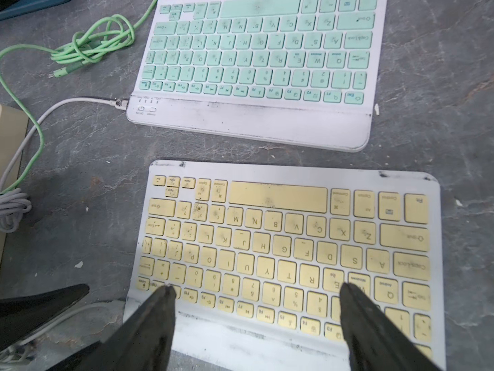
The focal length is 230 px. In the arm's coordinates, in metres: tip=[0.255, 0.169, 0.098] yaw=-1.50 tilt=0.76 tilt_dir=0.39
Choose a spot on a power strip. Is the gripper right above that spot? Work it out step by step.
Power strip: pixel (3, 128)
Spot straight below the gripper: (291, 265)
Gap right in the image ≈ -0.354 m
Gap up in the image ≈ 0.137 m
Image right, in the arm's axes = (cos(yaw), sin(yaw)) = (cos(-1.50), sin(-1.50)) = (0.071, -0.997)
Image up, in the arm's axes = (-sin(yaw), cos(yaw)) = (0.997, 0.071)
Move = gap right × image right + gap up × image up = -0.354 × (0.071, -0.997) + 0.137 × (0.997, 0.071) = (0.111, 0.363) m
Goal = tip + move = (0.255, 0.169) + (0.111, 0.363) = (0.366, 0.532) m
Length of the move = √(0.111² + 0.363²) = 0.380 m
Lined up (within 0.02 m)? 0.380 ≥ 0.02, so no
